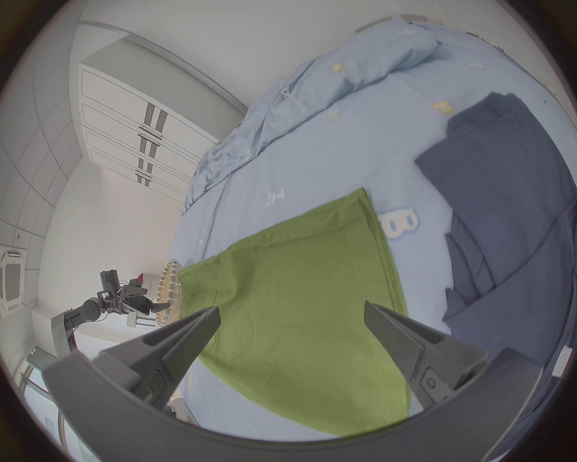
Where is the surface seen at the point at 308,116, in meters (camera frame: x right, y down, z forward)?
(0.053, -0.300, 0.349)

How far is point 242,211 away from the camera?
1.285 feet

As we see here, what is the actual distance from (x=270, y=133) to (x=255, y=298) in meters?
0.435

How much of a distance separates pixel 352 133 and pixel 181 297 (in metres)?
0.656

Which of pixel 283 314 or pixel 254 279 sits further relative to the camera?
pixel 254 279

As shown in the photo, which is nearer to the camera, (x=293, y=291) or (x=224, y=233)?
(x=293, y=291)

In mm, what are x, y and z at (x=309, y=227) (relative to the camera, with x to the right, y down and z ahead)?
(30, -5, 216)

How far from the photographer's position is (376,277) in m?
0.144

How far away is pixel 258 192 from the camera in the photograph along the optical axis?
375mm

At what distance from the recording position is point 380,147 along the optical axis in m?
0.190

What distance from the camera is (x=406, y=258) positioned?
133 millimetres

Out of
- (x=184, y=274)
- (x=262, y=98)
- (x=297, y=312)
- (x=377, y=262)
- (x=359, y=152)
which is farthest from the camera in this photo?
(x=262, y=98)

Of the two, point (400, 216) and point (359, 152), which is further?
point (359, 152)

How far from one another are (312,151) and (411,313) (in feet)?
0.996

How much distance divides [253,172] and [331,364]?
1.528 ft

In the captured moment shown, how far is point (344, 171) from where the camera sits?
222mm

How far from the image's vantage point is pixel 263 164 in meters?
0.415

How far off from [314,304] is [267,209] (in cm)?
21.0

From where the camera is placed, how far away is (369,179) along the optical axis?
0.619 ft

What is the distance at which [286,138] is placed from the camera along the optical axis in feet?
1.280

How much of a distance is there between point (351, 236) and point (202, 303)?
1.167ft

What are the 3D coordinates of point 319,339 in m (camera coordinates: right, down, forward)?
(0.035, 0.122, 0.153)

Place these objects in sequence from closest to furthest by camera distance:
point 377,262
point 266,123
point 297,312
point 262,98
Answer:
point 377,262, point 297,312, point 266,123, point 262,98
